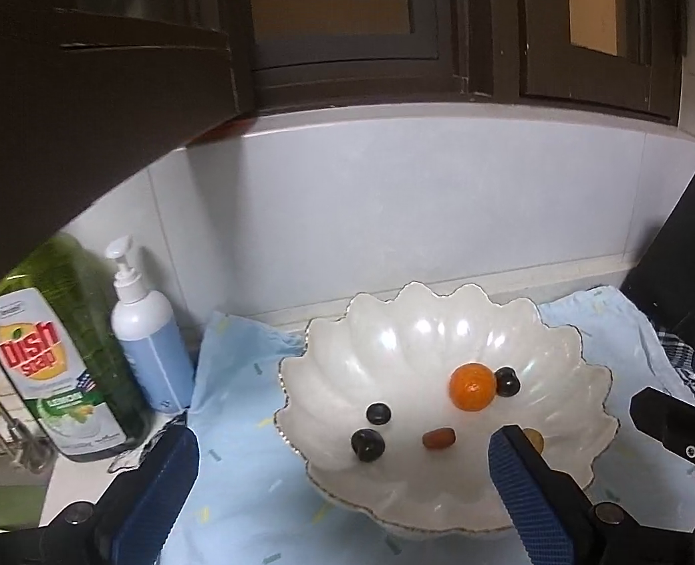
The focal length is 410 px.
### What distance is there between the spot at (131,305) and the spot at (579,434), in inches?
15.6 inches.

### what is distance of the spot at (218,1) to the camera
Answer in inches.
10.0 inches.

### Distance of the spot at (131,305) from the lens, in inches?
12.8 inches.

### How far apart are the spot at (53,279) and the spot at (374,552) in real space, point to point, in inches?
12.5 inches.

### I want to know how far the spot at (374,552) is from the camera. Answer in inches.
9.9 inches.

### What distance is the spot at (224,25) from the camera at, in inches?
10.6 inches.

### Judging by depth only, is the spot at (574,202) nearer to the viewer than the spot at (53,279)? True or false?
False.

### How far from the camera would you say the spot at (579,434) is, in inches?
11.1 inches.

